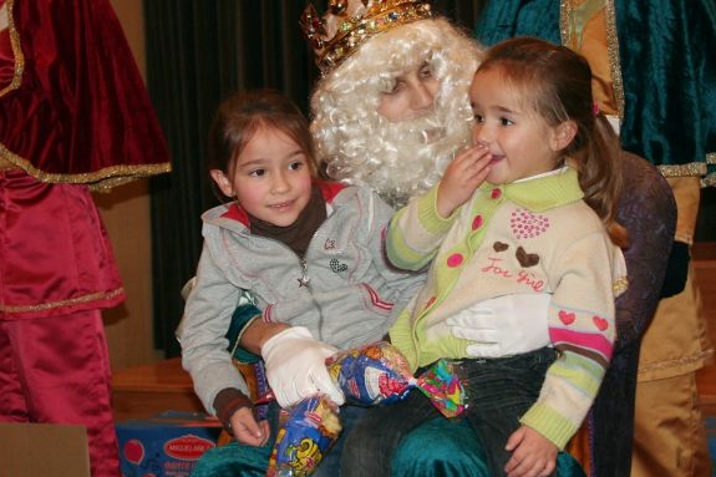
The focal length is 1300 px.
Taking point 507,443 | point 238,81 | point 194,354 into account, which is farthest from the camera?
point 238,81

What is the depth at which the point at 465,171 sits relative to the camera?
2.15 metres

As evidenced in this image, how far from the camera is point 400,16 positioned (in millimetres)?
2692

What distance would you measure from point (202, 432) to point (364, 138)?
139cm

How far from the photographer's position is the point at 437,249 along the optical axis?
2.29 m

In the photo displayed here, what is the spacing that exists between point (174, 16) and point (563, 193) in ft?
12.5

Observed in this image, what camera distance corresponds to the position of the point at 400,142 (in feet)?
8.57

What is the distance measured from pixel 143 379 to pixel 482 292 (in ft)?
7.69

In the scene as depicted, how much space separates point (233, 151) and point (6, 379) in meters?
1.35

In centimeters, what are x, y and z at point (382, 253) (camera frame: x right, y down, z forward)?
(5, 3, 241)

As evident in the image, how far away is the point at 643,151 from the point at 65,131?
4.79 ft

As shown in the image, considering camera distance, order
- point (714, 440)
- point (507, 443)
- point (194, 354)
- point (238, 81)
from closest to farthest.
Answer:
point (507, 443)
point (194, 354)
point (714, 440)
point (238, 81)

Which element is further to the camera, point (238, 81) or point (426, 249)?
point (238, 81)

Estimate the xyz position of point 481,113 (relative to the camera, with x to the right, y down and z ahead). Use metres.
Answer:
(0.21, -0.21, 2.17)

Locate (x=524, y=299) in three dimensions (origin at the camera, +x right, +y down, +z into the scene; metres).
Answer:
(0.27, 0.10, 2.08)

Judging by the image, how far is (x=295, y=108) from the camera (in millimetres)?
2394

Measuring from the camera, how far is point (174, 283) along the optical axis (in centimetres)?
569

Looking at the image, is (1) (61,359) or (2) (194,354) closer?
(2) (194,354)

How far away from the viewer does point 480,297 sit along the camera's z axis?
210 centimetres

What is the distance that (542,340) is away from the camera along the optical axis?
2.09 m

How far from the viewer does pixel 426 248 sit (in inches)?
89.3

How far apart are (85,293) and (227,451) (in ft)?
4.09

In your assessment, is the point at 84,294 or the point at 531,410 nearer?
the point at 531,410
